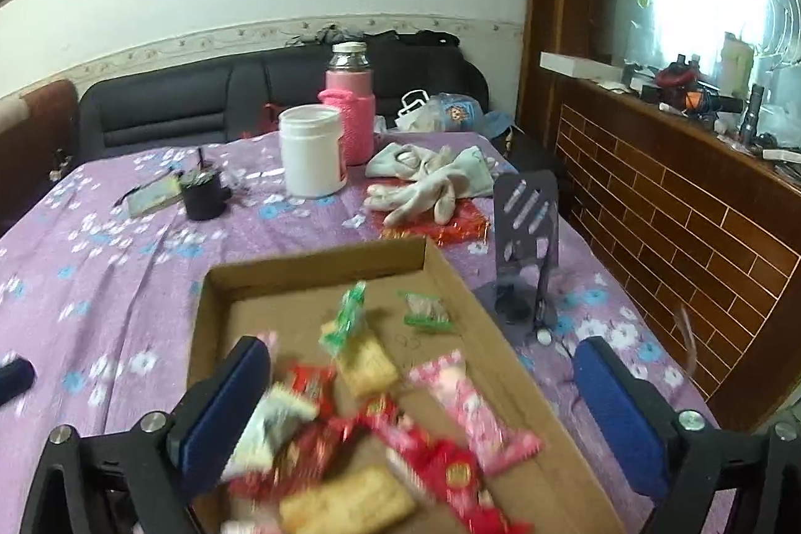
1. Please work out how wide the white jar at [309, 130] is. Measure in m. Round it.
0.08
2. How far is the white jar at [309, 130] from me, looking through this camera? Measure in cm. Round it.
44
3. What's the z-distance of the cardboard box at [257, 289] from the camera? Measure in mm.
316
